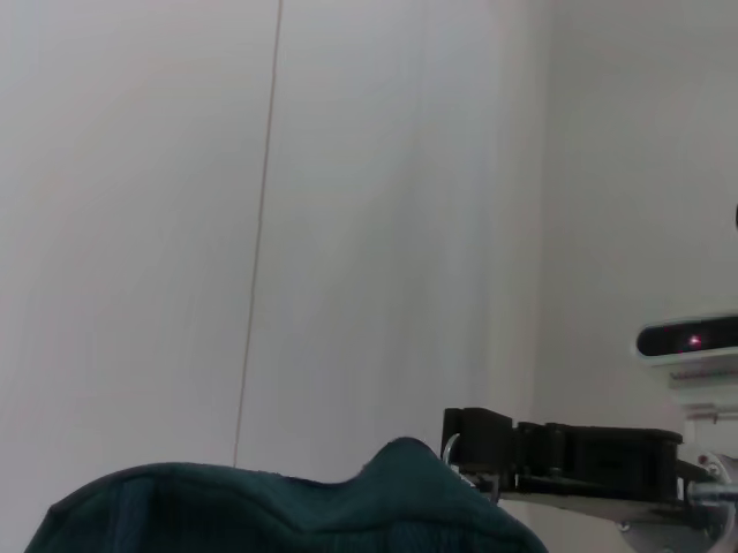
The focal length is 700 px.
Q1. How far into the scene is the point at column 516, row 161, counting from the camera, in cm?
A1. Depth: 149.4 centimetres.

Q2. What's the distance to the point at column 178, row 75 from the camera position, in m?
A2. Roughly 0.582 metres from the viewpoint.

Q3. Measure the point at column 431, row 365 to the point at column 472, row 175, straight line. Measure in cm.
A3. approx 36.7 centimetres

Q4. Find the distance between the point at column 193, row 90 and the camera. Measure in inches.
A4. Depth: 23.5 inches.

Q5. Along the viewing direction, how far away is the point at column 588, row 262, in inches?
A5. About 65.3 inches.

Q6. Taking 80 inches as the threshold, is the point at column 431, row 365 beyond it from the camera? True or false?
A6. False.

